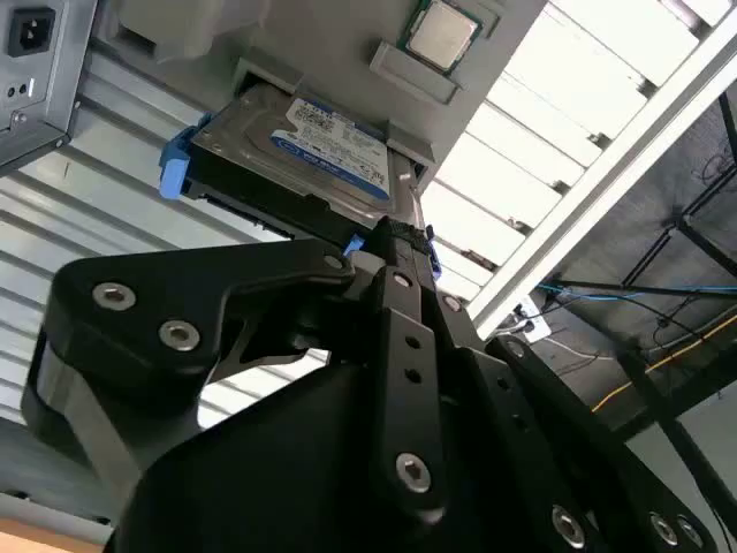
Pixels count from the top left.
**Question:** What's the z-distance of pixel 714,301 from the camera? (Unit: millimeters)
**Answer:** Somewhere near 1338 mm.

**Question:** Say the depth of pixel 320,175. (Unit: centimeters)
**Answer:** 19.0 cm or so.

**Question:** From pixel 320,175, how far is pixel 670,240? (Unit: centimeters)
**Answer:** Around 137.5 cm, point to point.

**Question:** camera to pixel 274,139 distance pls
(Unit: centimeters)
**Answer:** 19.6 cm or so.

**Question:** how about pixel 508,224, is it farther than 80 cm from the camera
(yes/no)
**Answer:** No.

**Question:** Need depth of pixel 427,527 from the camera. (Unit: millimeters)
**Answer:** Roughly 60 mm from the viewpoint.

